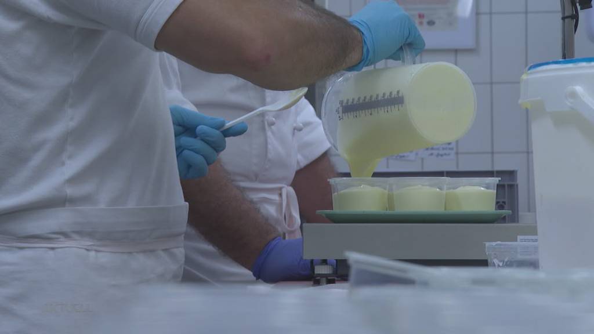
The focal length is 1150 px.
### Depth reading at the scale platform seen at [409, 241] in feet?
4.6 feet

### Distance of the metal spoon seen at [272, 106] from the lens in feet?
5.7 feet

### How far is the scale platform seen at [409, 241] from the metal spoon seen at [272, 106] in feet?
1.3 feet

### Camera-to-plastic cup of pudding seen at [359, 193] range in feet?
5.1 feet

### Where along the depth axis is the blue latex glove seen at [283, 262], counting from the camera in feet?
6.2 feet

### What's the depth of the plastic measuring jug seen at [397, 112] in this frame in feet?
5.4 feet

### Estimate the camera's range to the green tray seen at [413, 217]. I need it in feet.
4.8 feet

